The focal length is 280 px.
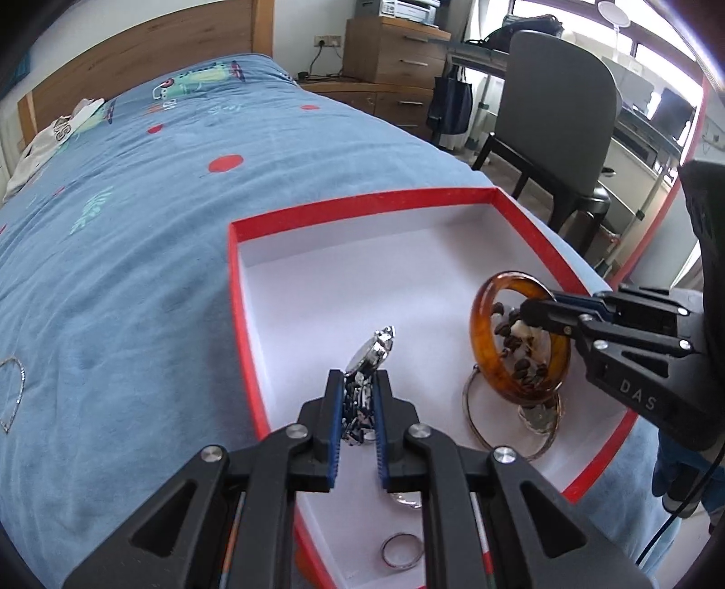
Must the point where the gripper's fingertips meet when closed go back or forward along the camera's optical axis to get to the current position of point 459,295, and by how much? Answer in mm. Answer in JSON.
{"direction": "forward", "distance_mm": 44}

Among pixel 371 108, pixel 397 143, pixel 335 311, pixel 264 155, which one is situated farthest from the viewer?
pixel 371 108

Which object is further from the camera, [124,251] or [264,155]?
[264,155]

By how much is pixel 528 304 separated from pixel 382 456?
0.416 feet

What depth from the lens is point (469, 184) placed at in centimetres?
28.3

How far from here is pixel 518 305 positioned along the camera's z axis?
0.569ft

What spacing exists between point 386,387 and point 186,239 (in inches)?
7.44

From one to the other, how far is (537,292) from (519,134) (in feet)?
2.76

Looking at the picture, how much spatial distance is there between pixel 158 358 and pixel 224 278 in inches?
2.67

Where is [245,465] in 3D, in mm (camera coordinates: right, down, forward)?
(-31, 44, 63)

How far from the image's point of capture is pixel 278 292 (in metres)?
0.16

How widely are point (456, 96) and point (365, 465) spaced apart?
1.61 m

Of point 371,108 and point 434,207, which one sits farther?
point 371,108

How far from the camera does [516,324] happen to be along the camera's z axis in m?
0.15

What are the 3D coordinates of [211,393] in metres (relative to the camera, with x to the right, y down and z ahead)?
(-0.075, 0.045, 0.122)

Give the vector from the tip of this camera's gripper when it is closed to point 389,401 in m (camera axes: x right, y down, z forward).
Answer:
(0.011, -0.002, -0.039)

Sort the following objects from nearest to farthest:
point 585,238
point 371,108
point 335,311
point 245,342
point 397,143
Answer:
point 245,342 → point 335,311 → point 397,143 → point 585,238 → point 371,108

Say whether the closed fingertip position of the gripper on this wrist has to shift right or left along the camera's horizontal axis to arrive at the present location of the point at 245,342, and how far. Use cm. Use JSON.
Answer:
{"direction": "left", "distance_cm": 4.8}

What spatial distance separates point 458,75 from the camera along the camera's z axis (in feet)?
3.67

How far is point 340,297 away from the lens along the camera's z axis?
0.543ft

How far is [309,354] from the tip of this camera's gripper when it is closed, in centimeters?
3.0

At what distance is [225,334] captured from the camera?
0.14 meters

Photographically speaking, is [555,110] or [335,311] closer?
[335,311]

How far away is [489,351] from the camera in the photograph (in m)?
0.12

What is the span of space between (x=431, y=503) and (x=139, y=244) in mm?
256

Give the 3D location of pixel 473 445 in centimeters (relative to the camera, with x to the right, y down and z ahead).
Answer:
(5.9, 7.2, 12.1)

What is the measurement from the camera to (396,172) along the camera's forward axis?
0.27m
